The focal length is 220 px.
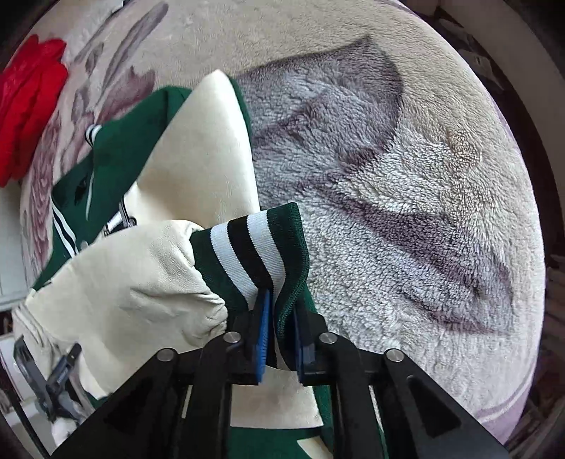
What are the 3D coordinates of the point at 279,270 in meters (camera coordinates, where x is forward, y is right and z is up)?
(0.109, -0.001, -0.015)

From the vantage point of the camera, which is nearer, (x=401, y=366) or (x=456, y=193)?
(x=401, y=366)

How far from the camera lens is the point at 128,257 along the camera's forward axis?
110mm

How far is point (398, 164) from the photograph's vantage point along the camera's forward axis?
163mm

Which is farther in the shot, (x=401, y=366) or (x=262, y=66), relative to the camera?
(x=262, y=66)

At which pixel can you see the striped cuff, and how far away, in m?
[261,254], 0.109 m

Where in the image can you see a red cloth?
[28, 105]

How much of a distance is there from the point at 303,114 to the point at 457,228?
18.2 centimetres

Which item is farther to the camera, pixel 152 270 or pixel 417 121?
pixel 417 121

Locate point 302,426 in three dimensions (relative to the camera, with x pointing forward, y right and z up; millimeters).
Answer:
(101, 14, -121)

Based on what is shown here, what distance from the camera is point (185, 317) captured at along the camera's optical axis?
0.388 feet

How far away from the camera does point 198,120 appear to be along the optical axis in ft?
0.393

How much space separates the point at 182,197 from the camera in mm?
132

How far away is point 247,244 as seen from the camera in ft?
0.361

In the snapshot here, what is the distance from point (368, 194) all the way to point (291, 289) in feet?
0.389

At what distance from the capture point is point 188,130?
4.83 inches

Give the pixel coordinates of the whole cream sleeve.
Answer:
[141, 275]

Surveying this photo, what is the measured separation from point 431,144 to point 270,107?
16.1 cm

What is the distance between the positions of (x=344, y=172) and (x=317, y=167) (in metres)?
0.023

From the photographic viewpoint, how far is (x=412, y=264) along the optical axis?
0.167 metres
